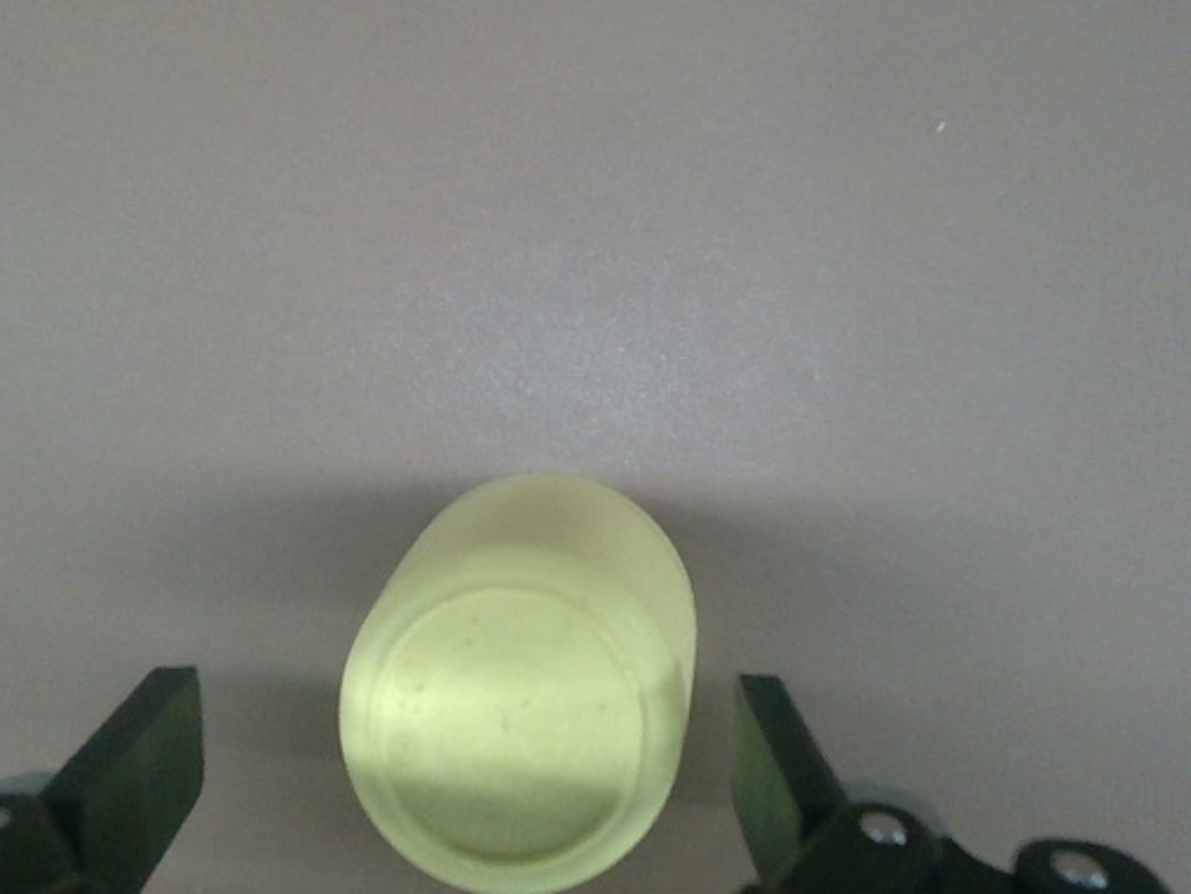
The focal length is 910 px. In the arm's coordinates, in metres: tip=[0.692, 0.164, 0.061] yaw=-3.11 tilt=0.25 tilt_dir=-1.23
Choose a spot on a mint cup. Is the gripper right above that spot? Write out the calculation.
Mint cup: at (516, 681)
Going straight down, the gripper lands at: (476, 697)
Offset right in the image ≈ 0.009 m
Offset up in the image ≈ 0.007 m
Image right, in the arm's axes = (cos(yaw), sin(yaw)) = (cos(-3.11), sin(-3.11)) = (-1.000, -0.032)
Image up, in the arm's axes = (-sin(yaw), cos(yaw)) = (0.032, -1.000)
Move = offset right · image right + offset up · image up = 0.009 · (-1.000, -0.032) + 0.007 · (0.032, -1.000) = (-0.009, -0.007) m
Target = tip + move = (0.692, 0.164) + (-0.009, -0.007) = (0.683, 0.157) m
Length of the move = √((-0.009)² + (-0.007)²) = 0.011 m
Lined up (within 0.02 m)? 0.011 < 0.02, so yes
